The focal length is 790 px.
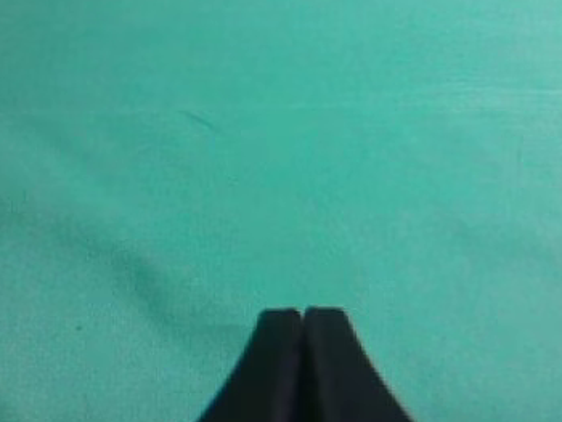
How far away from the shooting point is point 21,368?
0.260m

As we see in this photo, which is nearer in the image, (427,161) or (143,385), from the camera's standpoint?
(143,385)

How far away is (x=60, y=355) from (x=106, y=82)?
5.91 inches

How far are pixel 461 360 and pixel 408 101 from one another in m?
0.137

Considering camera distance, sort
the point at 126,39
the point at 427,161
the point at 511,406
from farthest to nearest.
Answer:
the point at 126,39 → the point at 427,161 → the point at 511,406

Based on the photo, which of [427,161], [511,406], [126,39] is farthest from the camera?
[126,39]

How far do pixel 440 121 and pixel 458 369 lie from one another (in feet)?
0.419

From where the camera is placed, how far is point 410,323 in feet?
0.886

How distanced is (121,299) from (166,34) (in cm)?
16.9

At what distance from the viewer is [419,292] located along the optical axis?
0.279m

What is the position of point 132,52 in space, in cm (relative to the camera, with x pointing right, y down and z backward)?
(-7.3, -7.8, -38.6)

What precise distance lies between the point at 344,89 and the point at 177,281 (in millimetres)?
132

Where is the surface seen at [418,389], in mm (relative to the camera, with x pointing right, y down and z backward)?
(43, 56, -252)

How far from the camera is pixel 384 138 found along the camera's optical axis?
0.338m

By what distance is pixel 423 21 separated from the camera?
403 mm

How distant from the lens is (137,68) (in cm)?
37.6

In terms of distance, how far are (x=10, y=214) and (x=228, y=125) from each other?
0.319 ft

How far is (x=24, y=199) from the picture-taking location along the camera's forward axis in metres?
0.314

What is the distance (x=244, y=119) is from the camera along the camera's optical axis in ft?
1.142

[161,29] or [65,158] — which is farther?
[161,29]

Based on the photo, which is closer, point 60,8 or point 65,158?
point 65,158

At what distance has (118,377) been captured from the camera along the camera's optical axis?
257mm

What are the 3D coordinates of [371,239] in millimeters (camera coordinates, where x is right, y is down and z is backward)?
(34, 11, -297)
